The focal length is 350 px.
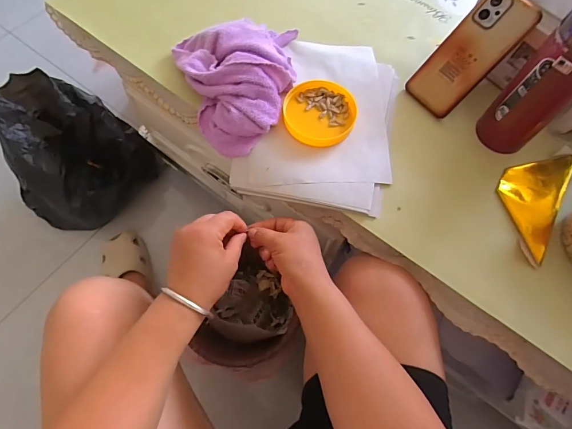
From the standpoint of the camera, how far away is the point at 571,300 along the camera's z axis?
15.86 inches

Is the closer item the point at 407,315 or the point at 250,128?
the point at 407,315

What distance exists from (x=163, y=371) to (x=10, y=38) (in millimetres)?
1444

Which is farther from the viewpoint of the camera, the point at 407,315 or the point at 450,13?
the point at 450,13

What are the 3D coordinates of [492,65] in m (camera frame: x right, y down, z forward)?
(0.268, -0.194, 0.451)

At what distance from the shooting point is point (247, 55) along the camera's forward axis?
453 mm

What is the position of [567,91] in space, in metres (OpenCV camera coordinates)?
(0.303, -0.132, 0.373)

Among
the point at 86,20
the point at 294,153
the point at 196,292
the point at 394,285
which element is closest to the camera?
the point at 196,292

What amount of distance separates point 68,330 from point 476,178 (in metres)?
0.519

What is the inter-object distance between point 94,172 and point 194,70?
0.548m

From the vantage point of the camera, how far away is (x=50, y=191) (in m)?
0.847

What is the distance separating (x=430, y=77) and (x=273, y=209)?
373 millimetres

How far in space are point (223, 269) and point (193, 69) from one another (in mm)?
270

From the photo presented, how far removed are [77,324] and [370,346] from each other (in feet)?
1.029

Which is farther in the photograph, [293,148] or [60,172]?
[60,172]

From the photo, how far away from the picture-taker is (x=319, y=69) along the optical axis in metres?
0.518

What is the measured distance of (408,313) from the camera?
0.407 m

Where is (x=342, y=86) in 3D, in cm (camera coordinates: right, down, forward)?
(7.8, -17.8, 48.9)

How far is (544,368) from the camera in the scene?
15.68 inches

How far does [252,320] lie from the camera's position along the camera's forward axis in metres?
0.722

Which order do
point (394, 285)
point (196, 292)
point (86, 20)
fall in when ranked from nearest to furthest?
point (196, 292)
point (394, 285)
point (86, 20)

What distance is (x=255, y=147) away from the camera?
18.40 inches

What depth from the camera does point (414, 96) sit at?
0.505 metres
